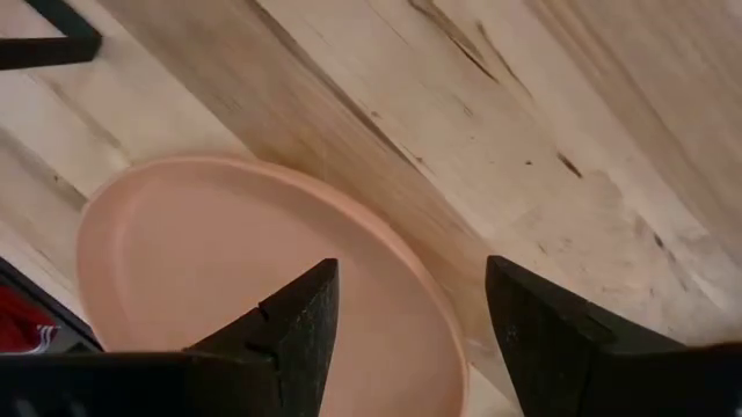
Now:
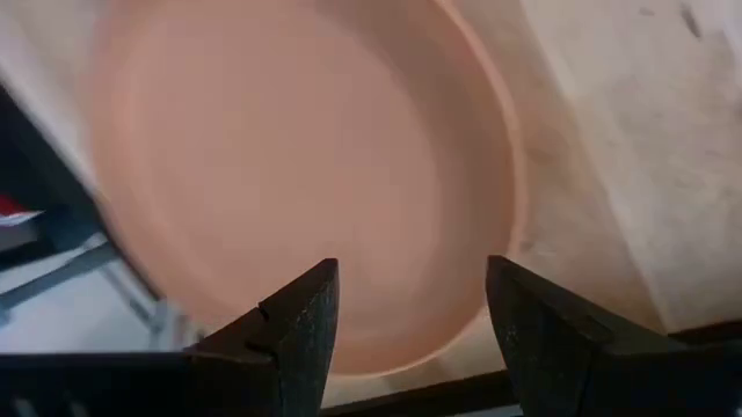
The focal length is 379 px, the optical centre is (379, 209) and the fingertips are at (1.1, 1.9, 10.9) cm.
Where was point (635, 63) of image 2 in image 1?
[531, 199]
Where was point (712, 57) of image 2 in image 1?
[597, 189]
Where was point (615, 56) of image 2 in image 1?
[513, 197]
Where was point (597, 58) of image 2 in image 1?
[498, 200]
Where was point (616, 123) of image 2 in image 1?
[532, 247]
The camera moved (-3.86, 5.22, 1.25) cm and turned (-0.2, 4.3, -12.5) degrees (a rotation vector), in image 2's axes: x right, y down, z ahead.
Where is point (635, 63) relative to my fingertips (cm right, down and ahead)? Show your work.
Same point in image 1: (531, 199)
Lens distortion: small
With the camera's turn undone = (531, 199) rotated by (0.2, -4.3, 12.5) degrees = (498, 227)
Shift in y = 227 - 63 = 164 px
Pixels from centre = 227 - 209 = 18 px
Depth = (focal length * move down - pixels from centre * move ahead) / shift = (379 * 5.22 - 18 * 1.25) / 164 = (1978.38 - 22.5) / 164 = 1955.88 / 164 = 11.9 cm
Right of the camera = (x - centre x) * depth / focal length = (635 - 379) * 11.9 / 379 = 8.0 cm
Down from the camera = (y - centre y) * depth / focal length = (63 - 209) * 11.9 / 379 = -4.6 cm
From the fingertips = (right, down, depth) - fingertips = (8.0, -4.6, 11.9) - (1.1, 1.9, 10.9) = (6.9, -6.5, 1.0) cm
Between the fingers? no
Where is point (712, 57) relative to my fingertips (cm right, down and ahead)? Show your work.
Same point in image 1: (597, 189)
Lens distortion: small
With the camera's turn undone = (597, 189) rotated by (0.2, -4.3, 12.5) degrees = (560, 231)
Shift in y = 231 - 57 = 174 px
Pixels from centre = 231 - 209 = 22 px
Depth = (focal length * move down - pixels from centre * move ahead) / shift = (379 * 5.22 - 22 * 1.25) / 174 = (1978.38 - 27.5) / 174 = 1950.88 / 174 = 11.2 cm
Right of the camera: about 10.0 cm
Down from the camera: about -4.5 cm
From the fingertips = (right, down, depth) - fingertips = (10.0, -4.5, 11.2) - (1.1, 1.9, 10.9) = (8.9, -6.4, 0.3) cm
Between the fingers? no
